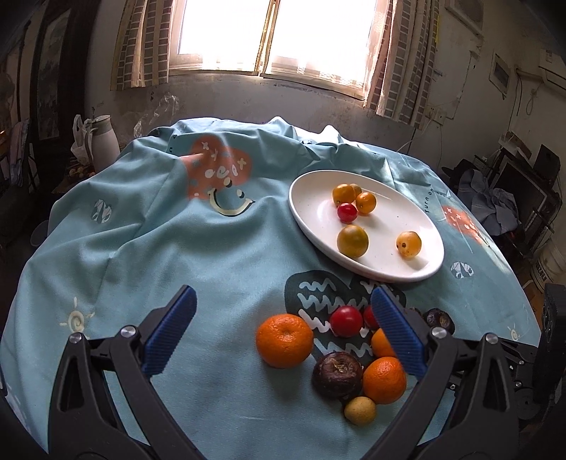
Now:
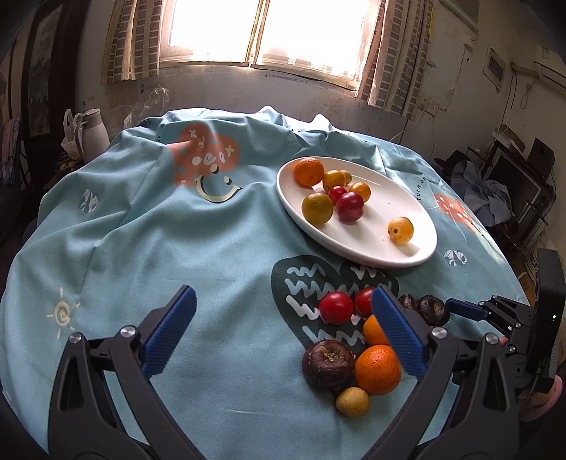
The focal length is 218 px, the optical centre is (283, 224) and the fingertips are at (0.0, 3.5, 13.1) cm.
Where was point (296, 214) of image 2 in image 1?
[307, 229]
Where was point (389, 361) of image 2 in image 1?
[396, 372]
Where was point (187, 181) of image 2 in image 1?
[200, 194]
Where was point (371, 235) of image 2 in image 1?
[380, 249]
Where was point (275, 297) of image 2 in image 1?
[288, 311]
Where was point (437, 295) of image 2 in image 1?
[444, 308]
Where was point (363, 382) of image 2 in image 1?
[370, 392]
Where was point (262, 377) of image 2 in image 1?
[275, 385]
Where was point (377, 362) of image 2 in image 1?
[384, 373]
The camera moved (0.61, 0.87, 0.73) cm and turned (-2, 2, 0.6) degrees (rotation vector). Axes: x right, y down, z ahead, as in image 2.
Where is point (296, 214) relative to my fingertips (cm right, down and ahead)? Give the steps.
Match in image 1: (307, 229)
Lens distortion: small
Without the rotation = (307, 229) rotated by (2, -2, -0.6) degrees = (299, 221)
Parallax in y = 221 - 214 = 7 px, too small to triangulate
Estimated depth ≈ 23.1 cm
Right of the camera = (x - centre x) * depth / focal length = (296 - 283) * 23.1 / 218 = 1.4 cm
Down from the camera = (y - centre y) * depth / focal length = (214 - 224) * 23.1 / 218 = -1.1 cm
From the fingertips = (right, down, depth) - fingertips = (1.4, -1.1, 23.1) - (0.0, 3.5, 13.1) = (1.4, -4.6, 10.0) cm
If I closed now, would that point be between the fingertips? no
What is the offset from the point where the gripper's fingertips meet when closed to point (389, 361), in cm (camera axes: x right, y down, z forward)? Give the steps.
Match in image 1: (396, 372)
Lens distortion: too large to triangulate
Estimated depth ≈ 12.7 cm
Right of the camera ≈ 8.1 cm
Down from the camera ≈ 10.5 cm
From the fingertips = (right, down, depth) - fingertips = (8.1, 10.5, 12.7) - (0.0, 3.5, 13.1) = (8.1, 7.0, -0.4) cm
If I closed now, would that point be between the fingertips? no
